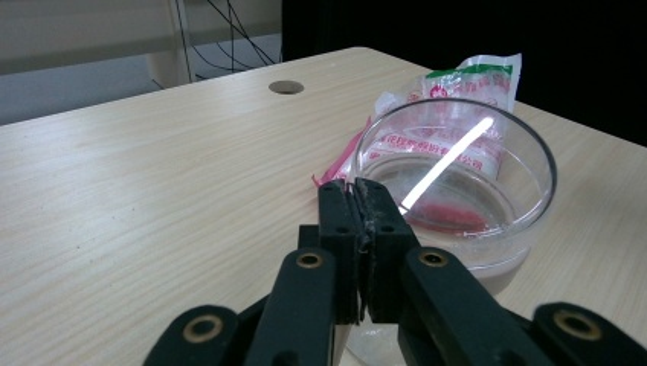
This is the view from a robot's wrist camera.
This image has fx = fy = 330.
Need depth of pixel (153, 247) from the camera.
Around 0.231 m
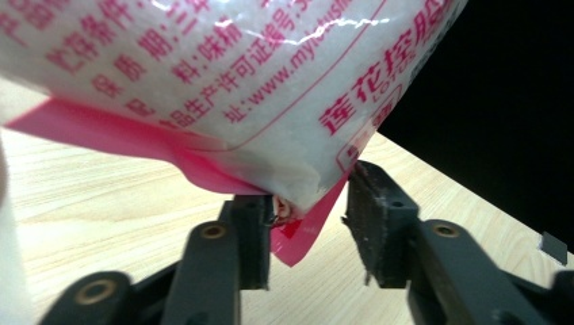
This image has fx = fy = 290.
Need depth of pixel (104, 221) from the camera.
Around 0.143 m
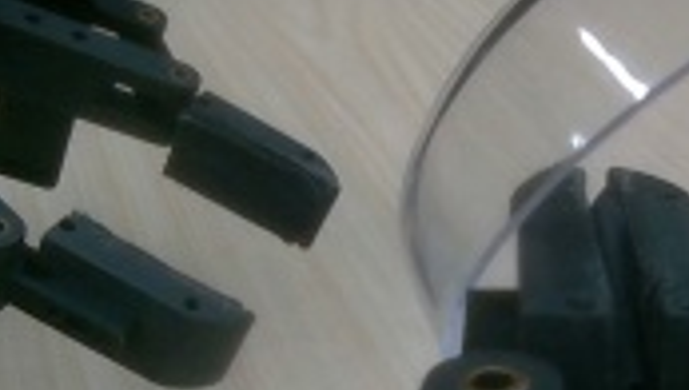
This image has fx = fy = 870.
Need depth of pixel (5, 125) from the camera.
Around 0.235 m
